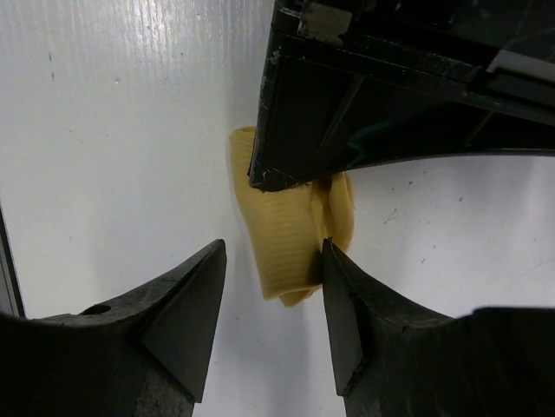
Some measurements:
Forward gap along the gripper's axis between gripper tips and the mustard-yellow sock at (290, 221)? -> 1.0 centimetres
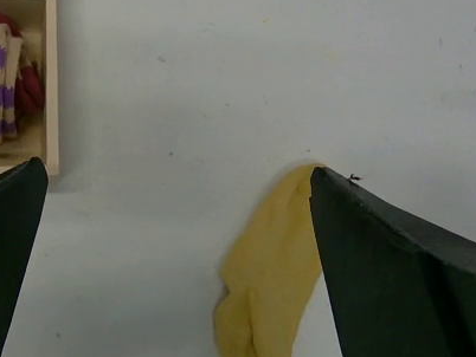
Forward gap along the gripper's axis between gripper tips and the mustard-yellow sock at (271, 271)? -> 5.0 centimetres
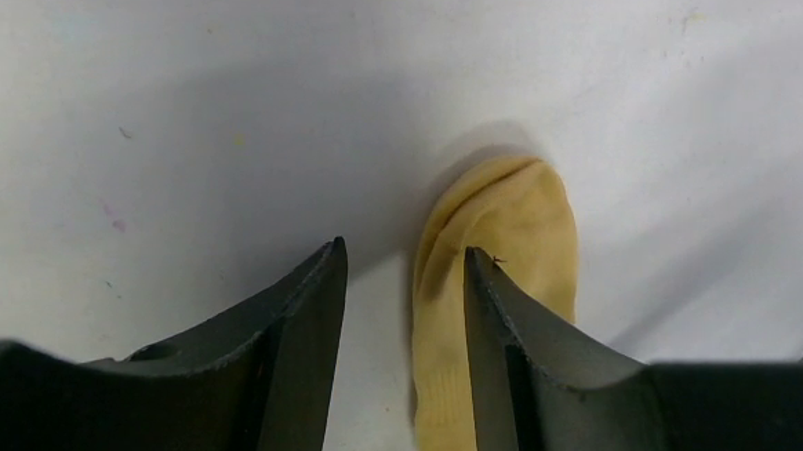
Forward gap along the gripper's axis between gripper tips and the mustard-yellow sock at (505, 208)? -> 2.6 centimetres
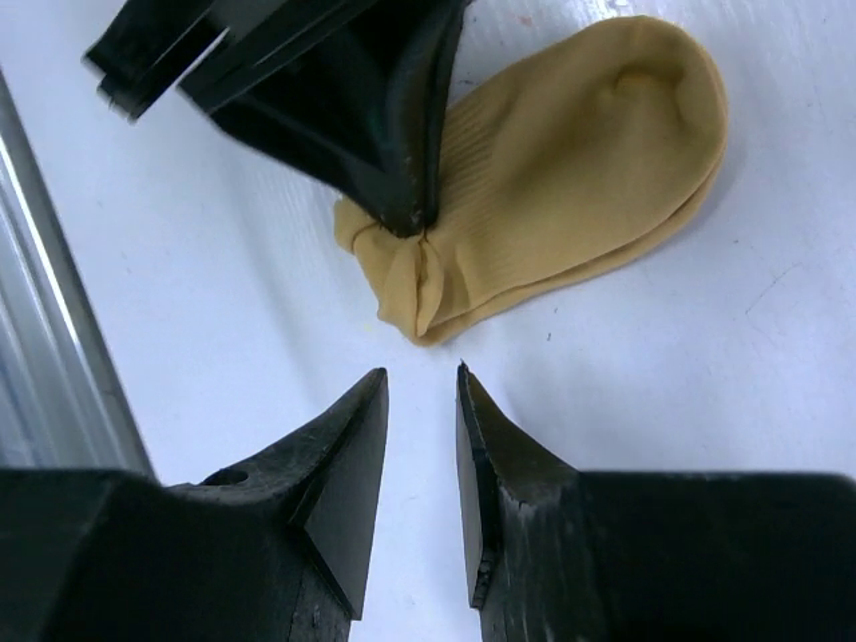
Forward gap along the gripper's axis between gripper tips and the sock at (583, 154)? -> 7.1 centimetres
